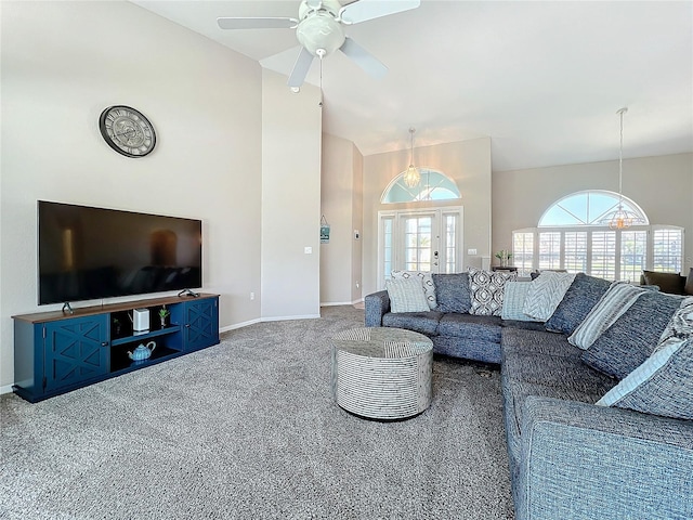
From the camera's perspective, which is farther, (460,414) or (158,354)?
(158,354)

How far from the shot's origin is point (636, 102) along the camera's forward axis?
182 inches

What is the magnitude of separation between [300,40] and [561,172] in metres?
7.30

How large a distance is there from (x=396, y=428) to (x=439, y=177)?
5.64 m

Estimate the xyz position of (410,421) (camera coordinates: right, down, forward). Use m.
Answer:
(0.41, 1.02, 1.98)

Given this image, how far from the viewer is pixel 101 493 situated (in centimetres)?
140

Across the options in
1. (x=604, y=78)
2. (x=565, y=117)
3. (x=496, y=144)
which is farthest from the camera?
(x=496, y=144)

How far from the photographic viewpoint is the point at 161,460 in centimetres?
161

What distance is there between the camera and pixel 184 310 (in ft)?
10.8

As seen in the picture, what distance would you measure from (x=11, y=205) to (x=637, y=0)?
18.6ft

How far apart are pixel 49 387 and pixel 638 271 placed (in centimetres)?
961

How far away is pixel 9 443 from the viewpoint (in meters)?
1.77

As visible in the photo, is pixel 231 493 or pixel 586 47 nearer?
pixel 231 493

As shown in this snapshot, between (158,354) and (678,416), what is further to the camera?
(158,354)

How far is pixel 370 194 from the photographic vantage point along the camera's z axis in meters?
7.08

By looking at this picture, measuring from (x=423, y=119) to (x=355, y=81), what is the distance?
5.19ft

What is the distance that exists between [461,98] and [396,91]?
3.32 feet

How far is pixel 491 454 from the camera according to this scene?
5.46 feet

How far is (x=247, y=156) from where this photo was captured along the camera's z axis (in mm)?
4480

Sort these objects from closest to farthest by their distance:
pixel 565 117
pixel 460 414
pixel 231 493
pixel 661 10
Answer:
pixel 231 493 → pixel 460 414 → pixel 661 10 → pixel 565 117

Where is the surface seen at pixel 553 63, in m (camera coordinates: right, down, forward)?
(2.55, -2.42, 3.86)

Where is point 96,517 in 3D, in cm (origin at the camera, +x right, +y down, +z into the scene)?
(-101, 105, 128)

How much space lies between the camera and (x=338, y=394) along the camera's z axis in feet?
7.07
